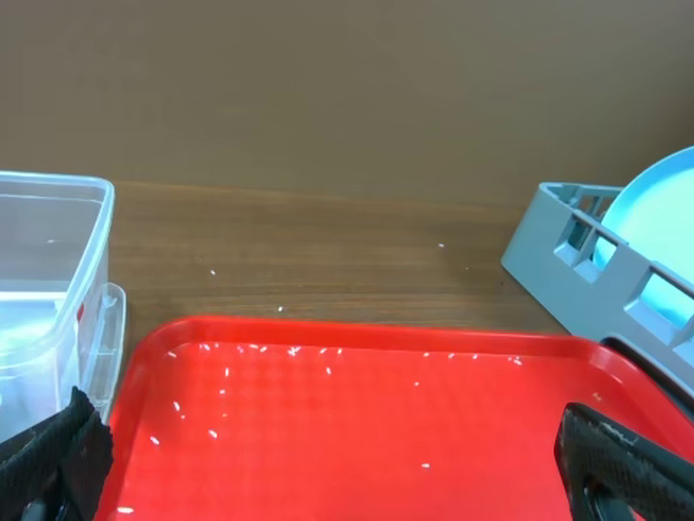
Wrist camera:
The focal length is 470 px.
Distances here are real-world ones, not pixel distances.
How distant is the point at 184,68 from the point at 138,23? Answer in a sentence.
As the crow flies, the point at 138,23 to the point at 184,68 is 6.1cm.
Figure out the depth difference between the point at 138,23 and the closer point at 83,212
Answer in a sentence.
Relative to the camera, the point at 138,23 is deeper than the point at 83,212 by 16.0cm.
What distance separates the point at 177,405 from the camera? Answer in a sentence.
The point at 177,405 has a depth from the camera of 29.4cm.
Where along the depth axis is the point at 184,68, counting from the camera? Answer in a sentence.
The picture puts the point at 184,68 at a depth of 51.5cm.
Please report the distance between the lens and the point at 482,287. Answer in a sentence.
The picture puts the point at 482,287 at a depth of 50.7cm.
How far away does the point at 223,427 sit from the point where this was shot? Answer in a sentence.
From where the picture was taken, the point at 223,427 is about 28.9cm away.
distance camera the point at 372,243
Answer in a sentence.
The depth of the point at 372,243 is 54.1cm.
